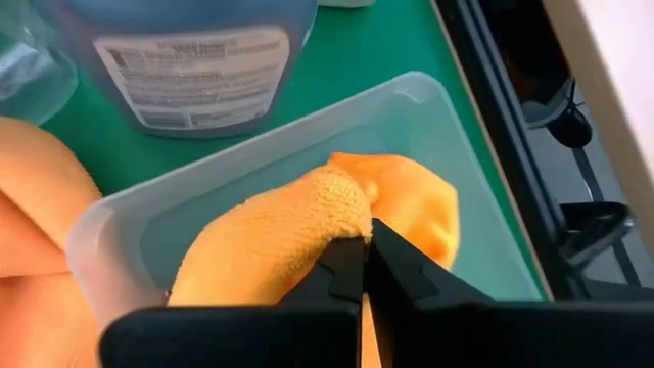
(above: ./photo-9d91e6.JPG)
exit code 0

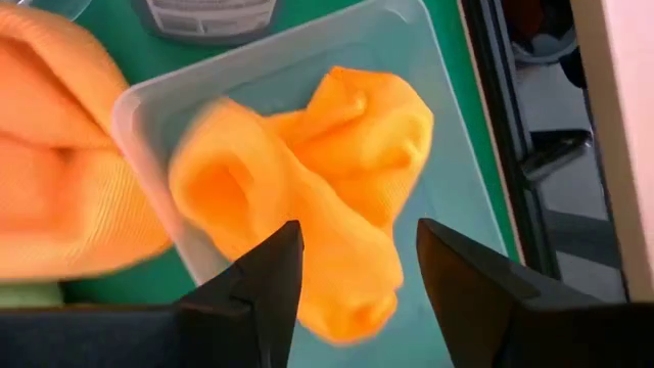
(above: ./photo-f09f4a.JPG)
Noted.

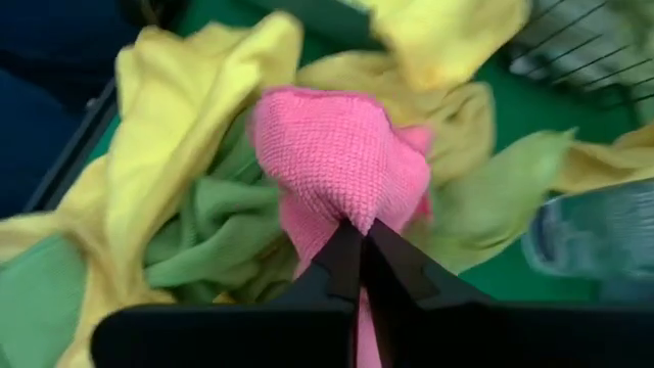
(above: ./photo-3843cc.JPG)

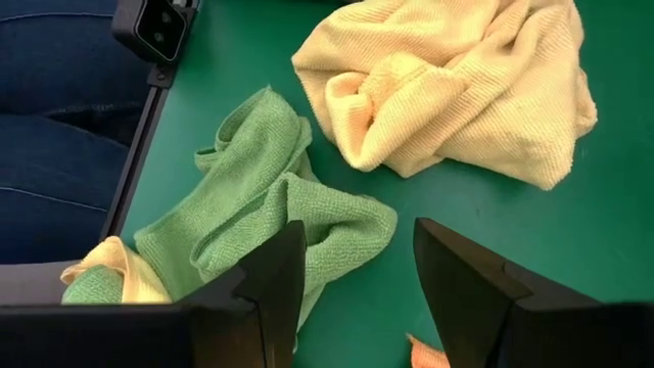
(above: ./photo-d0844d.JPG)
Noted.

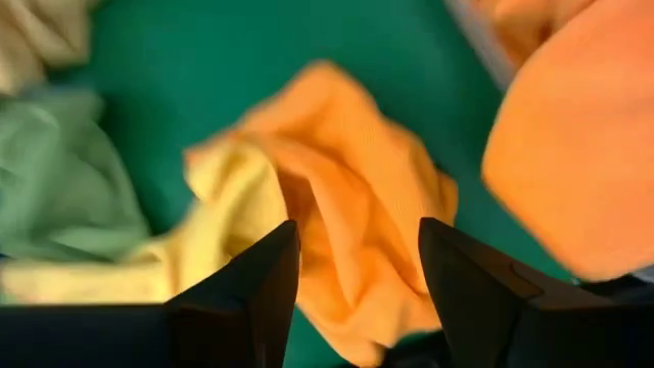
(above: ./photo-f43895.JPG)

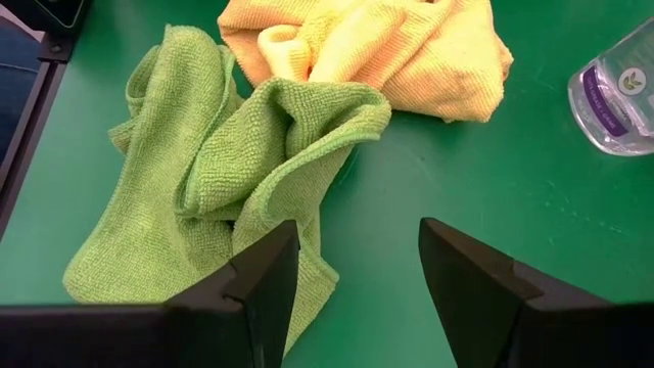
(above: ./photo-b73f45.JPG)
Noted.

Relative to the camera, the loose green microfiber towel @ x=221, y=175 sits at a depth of 16 centimetres.
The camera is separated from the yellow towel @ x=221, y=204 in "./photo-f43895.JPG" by 21 centimetres.
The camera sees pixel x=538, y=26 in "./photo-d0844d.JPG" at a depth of 21 centimetres.
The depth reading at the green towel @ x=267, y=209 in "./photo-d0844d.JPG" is 19 centimetres.
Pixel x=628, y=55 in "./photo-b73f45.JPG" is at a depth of 20 centimetres.
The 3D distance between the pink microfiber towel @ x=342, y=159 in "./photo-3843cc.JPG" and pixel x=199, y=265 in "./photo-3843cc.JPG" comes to 13 centimetres.
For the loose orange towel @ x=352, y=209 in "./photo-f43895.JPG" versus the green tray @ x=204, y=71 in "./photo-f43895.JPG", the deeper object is the green tray.
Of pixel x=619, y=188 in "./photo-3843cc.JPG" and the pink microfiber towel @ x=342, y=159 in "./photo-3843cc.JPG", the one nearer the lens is the pink microfiber towel @ x=342, y=159 in "./photo-3843cc.JPG".
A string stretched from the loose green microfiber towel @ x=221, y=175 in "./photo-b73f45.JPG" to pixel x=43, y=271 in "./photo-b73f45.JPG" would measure 15 centimetres.
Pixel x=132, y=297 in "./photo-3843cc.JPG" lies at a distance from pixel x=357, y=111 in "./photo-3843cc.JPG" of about 17 centimetres.
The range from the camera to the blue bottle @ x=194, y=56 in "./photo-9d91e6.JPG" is 11 centimetres.
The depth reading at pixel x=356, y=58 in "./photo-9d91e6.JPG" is 25 centimetres.
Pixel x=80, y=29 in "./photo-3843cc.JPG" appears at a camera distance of 41 centimetres.
